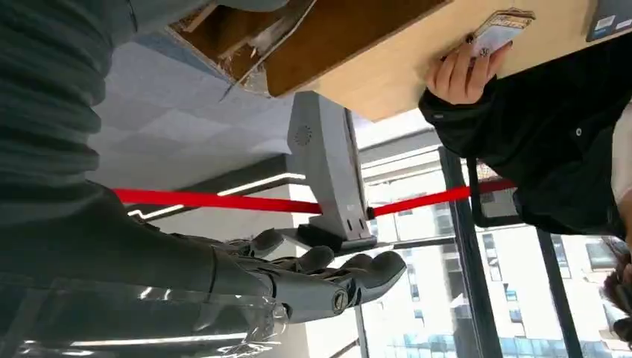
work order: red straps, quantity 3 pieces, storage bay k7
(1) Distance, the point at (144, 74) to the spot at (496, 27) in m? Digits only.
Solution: 1.78
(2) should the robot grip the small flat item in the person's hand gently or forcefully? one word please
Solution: gently
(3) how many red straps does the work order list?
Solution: the work order lists 3 pieces.
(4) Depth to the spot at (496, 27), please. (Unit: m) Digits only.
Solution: 0.40
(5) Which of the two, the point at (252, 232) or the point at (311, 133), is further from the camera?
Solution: point at (252, 232)
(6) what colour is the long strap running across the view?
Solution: bright red
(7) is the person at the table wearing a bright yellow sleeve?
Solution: no, the person's sleeve is black.
